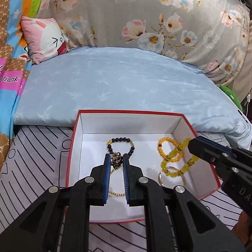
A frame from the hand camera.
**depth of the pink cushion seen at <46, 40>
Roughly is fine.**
around 0.45 m

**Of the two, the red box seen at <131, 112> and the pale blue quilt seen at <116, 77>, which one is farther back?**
the pale blue quilt

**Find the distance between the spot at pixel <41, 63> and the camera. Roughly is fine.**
around 0.47 m

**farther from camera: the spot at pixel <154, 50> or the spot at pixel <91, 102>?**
the spot at pixel <154, 50>

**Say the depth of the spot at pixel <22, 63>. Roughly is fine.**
around 0.30 m

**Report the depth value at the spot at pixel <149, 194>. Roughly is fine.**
around 0.07 m

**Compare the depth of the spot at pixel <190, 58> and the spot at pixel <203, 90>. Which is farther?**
the spot at pixel <190, 58>

